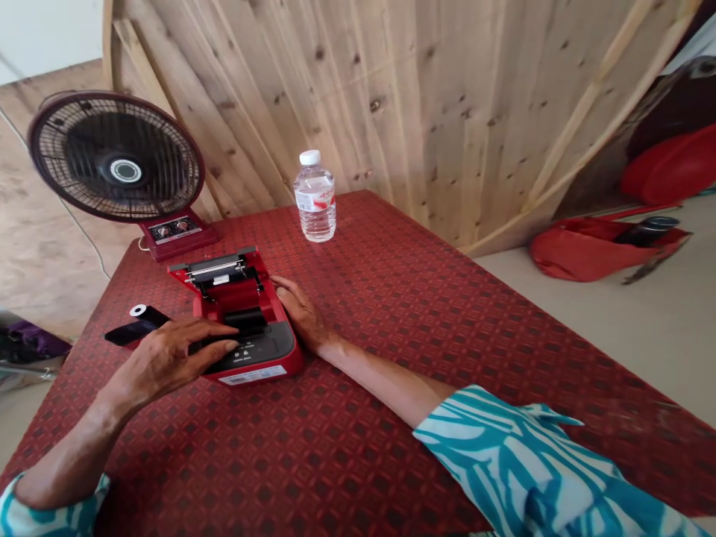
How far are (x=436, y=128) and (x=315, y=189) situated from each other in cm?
66.0

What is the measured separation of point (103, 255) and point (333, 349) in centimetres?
93.5

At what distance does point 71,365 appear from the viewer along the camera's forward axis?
0.25 m

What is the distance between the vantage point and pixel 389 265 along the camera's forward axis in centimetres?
48.9

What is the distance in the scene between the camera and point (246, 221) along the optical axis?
1.964 feet

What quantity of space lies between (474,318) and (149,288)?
22.47 inches

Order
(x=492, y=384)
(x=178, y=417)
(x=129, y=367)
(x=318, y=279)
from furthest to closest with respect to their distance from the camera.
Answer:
(x=318, y=279)
(x=492, y=384)
(x=178, y=417)
(x=129, y=367)

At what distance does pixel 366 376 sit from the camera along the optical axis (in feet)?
0.96

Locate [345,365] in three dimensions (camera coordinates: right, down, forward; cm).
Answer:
(-1.4, 14.9, 29.8)

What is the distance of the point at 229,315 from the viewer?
31.0cm

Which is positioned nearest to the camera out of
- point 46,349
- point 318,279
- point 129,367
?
point 129,367

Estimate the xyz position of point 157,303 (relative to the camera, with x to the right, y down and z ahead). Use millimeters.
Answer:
(-374, 94, 367)

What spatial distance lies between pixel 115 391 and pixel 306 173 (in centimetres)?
44.9

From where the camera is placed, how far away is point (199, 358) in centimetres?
19.5

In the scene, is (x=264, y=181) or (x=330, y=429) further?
(x=264, y=181)

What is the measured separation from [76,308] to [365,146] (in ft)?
4.74

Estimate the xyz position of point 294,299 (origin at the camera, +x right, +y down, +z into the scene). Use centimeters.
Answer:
(-7.9, 5.4, 31.2)

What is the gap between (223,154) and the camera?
0.59 meters

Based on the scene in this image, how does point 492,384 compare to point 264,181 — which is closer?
point 492,384

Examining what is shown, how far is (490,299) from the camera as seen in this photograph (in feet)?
1.47

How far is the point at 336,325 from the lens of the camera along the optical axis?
37.9 centimetres

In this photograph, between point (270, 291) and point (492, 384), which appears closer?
point (270, 291)

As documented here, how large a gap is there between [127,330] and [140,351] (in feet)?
0.64
